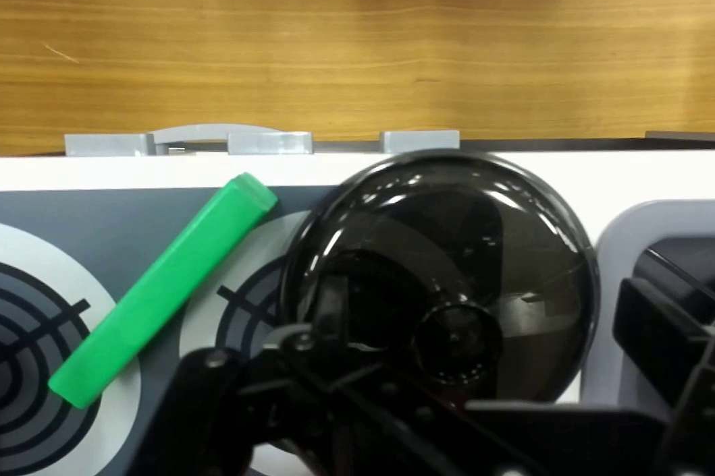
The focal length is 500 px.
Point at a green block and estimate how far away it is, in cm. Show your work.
Location: (163, 291)
Edges: (62, 398), (261, 182)
Apparent size = sqrt((261 - 62)^2 + (398 - 182)^2) = 294 px
Real size ≈ 9.5 cm
Distance = focal length * real size / apparent size = 500 * 9.5 / 294 = 16.2 cm
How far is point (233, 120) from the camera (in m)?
0.676
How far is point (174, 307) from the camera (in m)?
0.163
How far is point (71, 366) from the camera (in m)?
0.161
